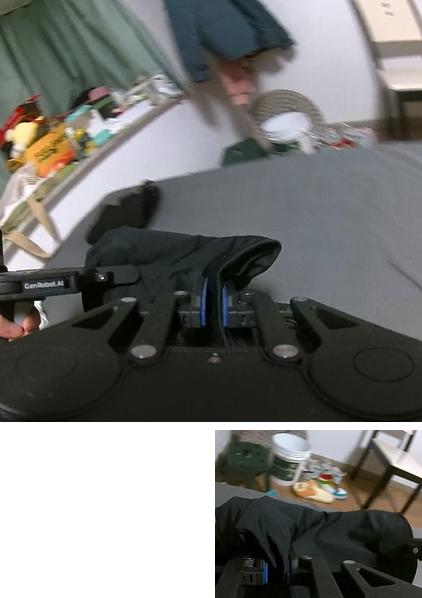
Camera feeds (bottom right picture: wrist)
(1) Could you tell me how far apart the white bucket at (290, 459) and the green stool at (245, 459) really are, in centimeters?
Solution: 26.1cm
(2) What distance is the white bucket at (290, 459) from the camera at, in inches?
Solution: 40.6in
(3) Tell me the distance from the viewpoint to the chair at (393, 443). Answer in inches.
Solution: 57.2in
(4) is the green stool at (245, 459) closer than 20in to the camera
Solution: No
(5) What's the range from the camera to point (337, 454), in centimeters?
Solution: 152.0cm
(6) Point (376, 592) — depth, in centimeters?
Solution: 7.2cm
